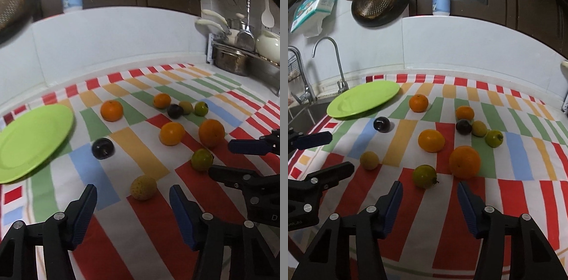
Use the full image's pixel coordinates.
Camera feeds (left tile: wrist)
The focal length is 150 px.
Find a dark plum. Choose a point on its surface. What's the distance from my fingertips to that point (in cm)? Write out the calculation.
Where the fingertips would meet: pixel (132, 187), depth ≈ 13.1 cm
Dark plum: pixel (102, 148), depth ≈ 18.9 cm
Forward = object depth − fingertip depth = 18.9 − 13.1 = 5.8 cm
Right of the fingertips ≈ -3.9 cm
Down from the fingertips ≈ -3.5 cm
Total distance = √(forward² + right² + down²) = √(5.8² + (-3.9)² + (-3.5)²) = 7.8 cm
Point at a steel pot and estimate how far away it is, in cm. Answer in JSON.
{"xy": [231, 58], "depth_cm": 46.2}
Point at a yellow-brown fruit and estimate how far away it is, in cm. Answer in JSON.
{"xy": [143, 187], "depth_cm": 14.4}
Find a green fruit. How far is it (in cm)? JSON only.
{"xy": [202, 159], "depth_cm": 16.2}
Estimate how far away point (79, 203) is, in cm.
8.8
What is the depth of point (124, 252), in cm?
11.6
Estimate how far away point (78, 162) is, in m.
0.199
